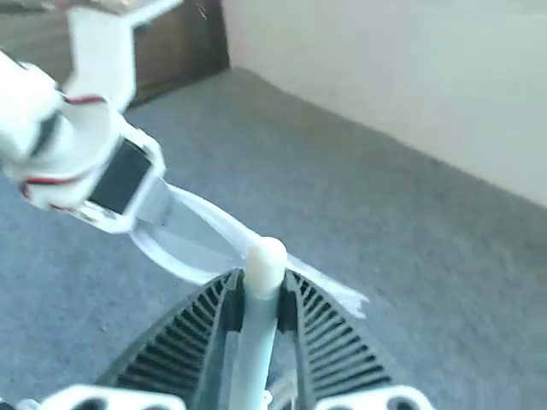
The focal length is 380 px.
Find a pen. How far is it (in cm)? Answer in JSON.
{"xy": [263, 260], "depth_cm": 12.0}
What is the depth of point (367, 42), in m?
0.534
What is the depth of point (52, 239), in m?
0.460
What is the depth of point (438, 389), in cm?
32.4
